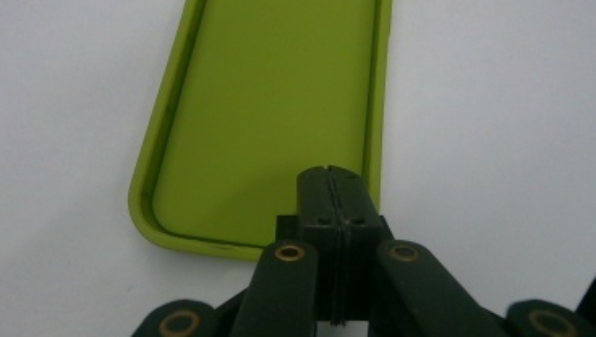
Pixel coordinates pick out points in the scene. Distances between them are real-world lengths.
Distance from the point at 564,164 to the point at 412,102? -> They're about 0.059m apart.
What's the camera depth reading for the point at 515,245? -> The point at 515,245 sits about 0.118m away.
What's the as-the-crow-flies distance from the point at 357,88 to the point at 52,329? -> It's about 0.125m.
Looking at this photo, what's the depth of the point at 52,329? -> Approximately 0.101m.
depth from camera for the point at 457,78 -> Looks like 0.141m.
